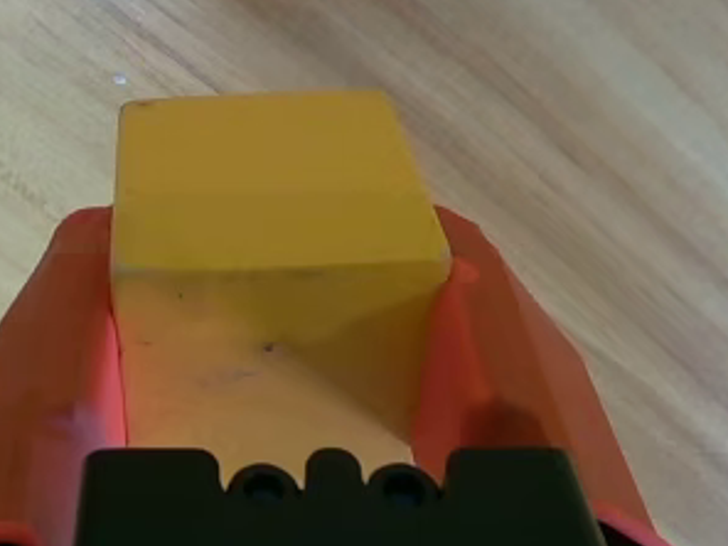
Query: how about the yellow cube at pixel column 269, row 197, is it farther than 30 centimetres from the camera
(yes/no)
Result: No.
Query: Distance of point column 463, row 212 from the lens in cm?
Result: 23.8 centimetres.
Query: Identify whichever of point column 168, row 293 and point column 687, row 466 lies farther from the camera.
Result: Point column 687, row 466.
Query: Determine whether point column 11, row 222 is positioned farther from the camera than point column 161, row 232. (yes/no)
Result: Yes.
Query: what is distance of point column 338, row 212 to the camera
Give it in cm.
Result: 12.6 centimetres.
Query: What's the spatial distance between point column 416, row 372 and the yellow cube at pixel column 269, row 197 in cm?
Result: 3.1 centimetres.
Query: Give me the range from the camera to point column 416, row 372. Give it in cm.
Result: 13.4 centimetres.
